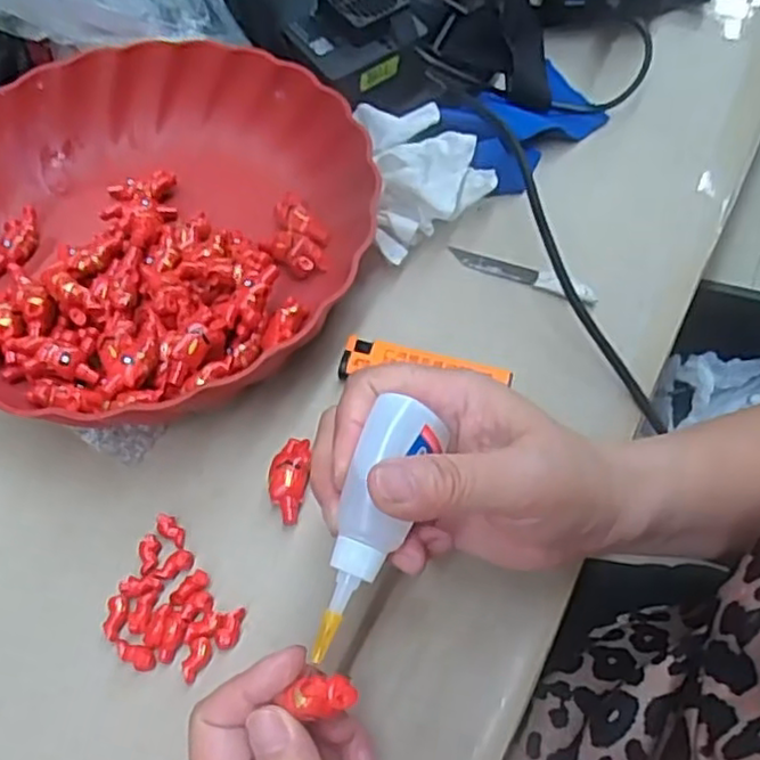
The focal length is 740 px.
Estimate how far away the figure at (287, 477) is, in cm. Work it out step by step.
Opposite edges: (292, 438), (284, 526)
Real size: about 4.0 cm
Size in pixels = sqrt((292 - 284)^2 + (526 - 438)^2) = 88 px
Depth = focal length * real size / size in pixels = 740 * 4.0 / 88 = 33.6 cm
